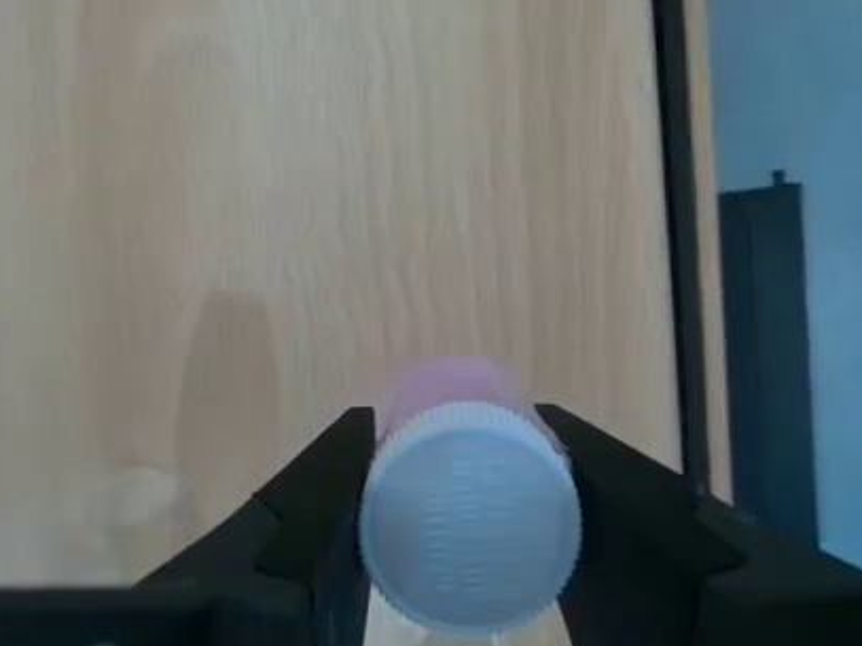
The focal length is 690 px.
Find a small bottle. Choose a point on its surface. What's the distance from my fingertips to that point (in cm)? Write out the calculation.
Where the fingertips would meet: pixel (450, 438), depth ≈ 10.9 cm
Small bottle: pixel (467, 522), depth ≈ 7.6 cm
Ahead = object depth − fingertip depth = 7.6 − 10.9 = -3.3 cm
Right of the fingertips ≈ -0.1 cm
Down from the fingertips ≈ 0.4 cm
Distance = √(ahead² + right² + down²) = √((-3.3)² + (-0.1)² + 0.4²) = 3.3 cm
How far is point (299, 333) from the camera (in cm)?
15.1
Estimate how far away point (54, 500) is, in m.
0.150
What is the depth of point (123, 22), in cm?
14.0
